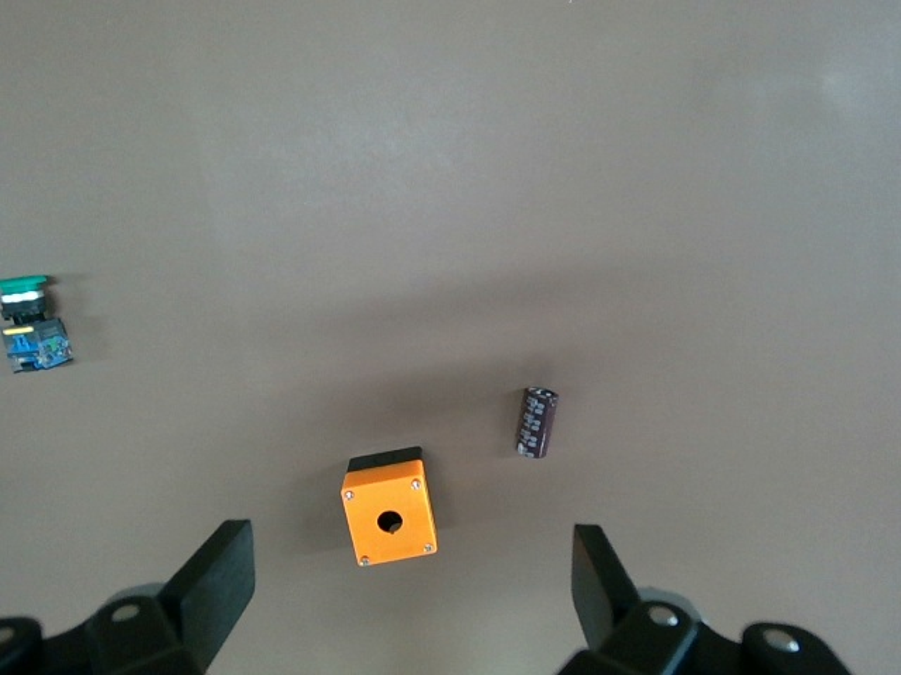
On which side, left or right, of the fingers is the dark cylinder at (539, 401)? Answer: Right.
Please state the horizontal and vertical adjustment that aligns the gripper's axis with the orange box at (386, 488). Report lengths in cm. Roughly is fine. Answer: Left by 4 centimetres / down by 10 centimetres.
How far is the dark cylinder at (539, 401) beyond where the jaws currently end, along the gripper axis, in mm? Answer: About 336 millimetres.
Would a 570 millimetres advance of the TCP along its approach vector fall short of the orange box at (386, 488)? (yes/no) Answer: No.
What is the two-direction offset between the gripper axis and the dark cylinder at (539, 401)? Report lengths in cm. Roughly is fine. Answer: Right by 9 centimetres / down by 4 centimetres.
